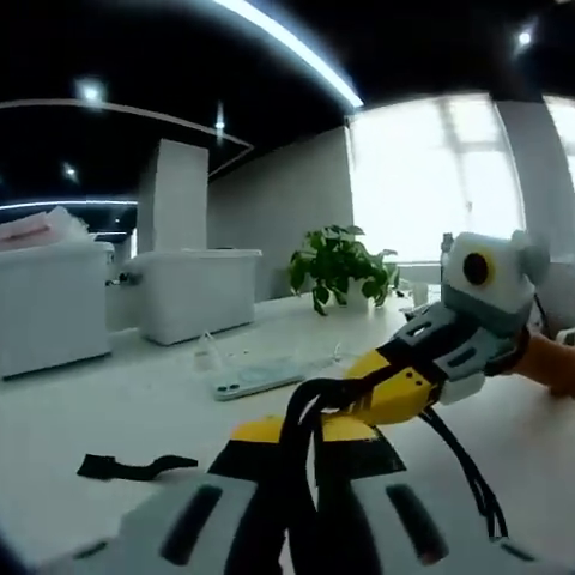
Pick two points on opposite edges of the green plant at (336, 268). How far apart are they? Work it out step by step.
Real span ≈ 37.1 cm
Edges: (288, 276), (383, 261)
Span in the image = √((383 − 288)² + (276 − 261)²) = 96 px
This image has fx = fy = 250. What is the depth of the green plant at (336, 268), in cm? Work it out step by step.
Depth = focal length × real span / span in the image = 250 × 37.1 / 96 = 96.6 cm
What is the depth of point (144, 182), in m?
2.532
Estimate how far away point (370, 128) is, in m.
2.403
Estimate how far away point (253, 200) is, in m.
3.506
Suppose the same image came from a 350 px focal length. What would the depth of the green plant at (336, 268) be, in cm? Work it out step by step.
Depth = focal length × real span / span in the image = 350 × 37.1 / 96 = 135.3 cm
